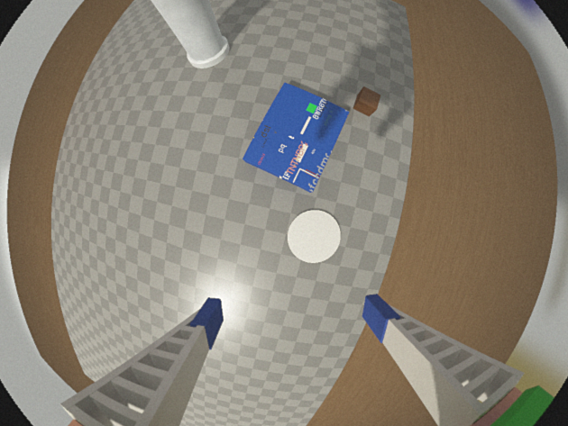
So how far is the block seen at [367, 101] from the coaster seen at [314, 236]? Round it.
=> About 0.25 metres.
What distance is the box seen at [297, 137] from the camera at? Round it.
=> About 0.30 metres.
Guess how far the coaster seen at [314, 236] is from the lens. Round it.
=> About 0.34 metres.
